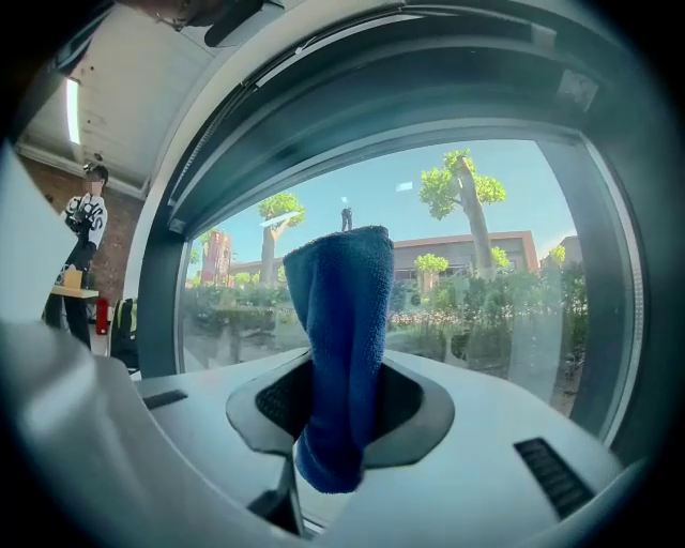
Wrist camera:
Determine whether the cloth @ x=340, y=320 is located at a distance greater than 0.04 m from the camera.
Yes
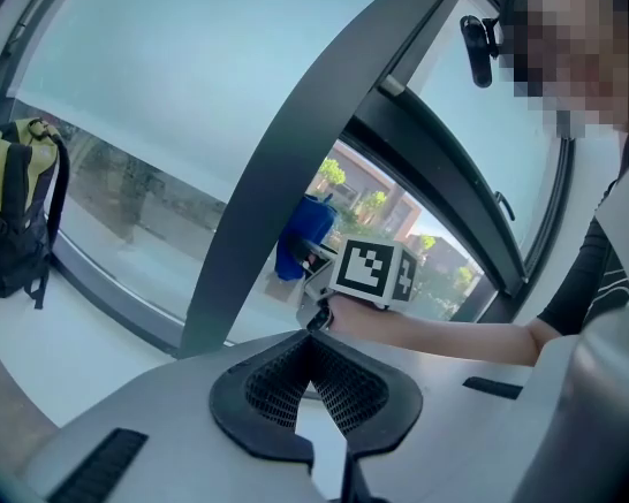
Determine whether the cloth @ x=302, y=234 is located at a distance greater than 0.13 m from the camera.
Yes
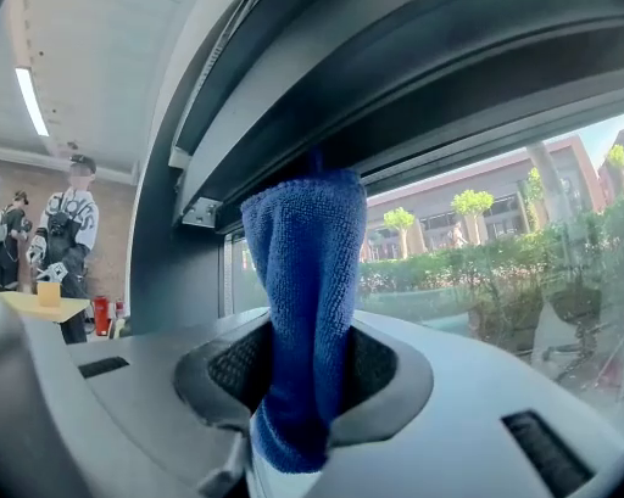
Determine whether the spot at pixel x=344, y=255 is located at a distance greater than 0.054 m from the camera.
Yes
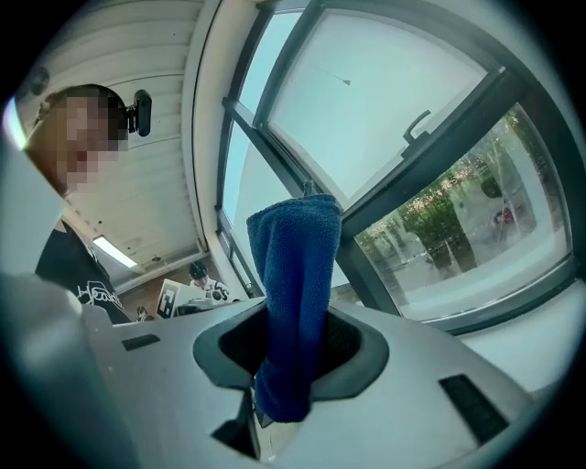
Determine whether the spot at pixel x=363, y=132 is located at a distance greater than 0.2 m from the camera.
Yes
